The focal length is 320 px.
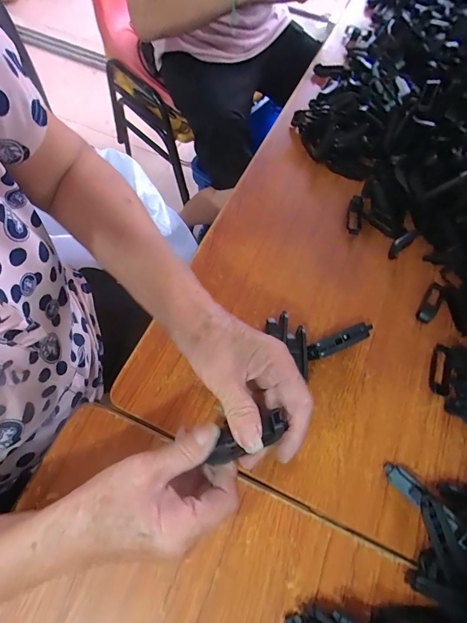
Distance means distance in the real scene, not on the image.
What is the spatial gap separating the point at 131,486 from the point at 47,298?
0.20 meters

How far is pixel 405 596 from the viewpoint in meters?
0.26

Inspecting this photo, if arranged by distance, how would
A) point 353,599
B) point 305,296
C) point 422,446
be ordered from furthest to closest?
1. point 305,296
2. point 422,446
3. point 353,599

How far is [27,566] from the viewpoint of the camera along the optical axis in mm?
198

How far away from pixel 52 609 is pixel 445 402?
1.296 ft

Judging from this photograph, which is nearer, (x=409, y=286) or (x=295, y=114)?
(x=409, y=286)

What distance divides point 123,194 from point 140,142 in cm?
86.7

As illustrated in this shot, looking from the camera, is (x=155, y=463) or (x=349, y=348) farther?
(x=349, y=348)

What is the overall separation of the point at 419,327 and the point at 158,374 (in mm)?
296

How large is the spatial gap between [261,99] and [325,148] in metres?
0.61

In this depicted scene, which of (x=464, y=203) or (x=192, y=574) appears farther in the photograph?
(x=464, y=203)

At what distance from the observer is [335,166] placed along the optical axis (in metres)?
0.47

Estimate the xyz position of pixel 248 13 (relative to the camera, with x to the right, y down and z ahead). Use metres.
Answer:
(0.034, -0.669, 0.722)

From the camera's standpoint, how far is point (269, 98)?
90.2 cm

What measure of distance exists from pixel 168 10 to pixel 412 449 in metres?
0.74

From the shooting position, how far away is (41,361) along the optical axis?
12.14 inches

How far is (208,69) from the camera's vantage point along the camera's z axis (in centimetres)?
70.2

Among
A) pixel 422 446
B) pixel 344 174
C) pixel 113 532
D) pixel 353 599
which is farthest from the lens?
pixel 344 174

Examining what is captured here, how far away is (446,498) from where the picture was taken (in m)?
0.28

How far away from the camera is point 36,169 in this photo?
0.967 feet

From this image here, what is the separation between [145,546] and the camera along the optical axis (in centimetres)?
19.1

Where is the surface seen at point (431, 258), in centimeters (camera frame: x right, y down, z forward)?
(24.9, -6.7, 40.5)

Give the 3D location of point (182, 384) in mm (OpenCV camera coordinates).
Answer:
(-52, 75, 328)
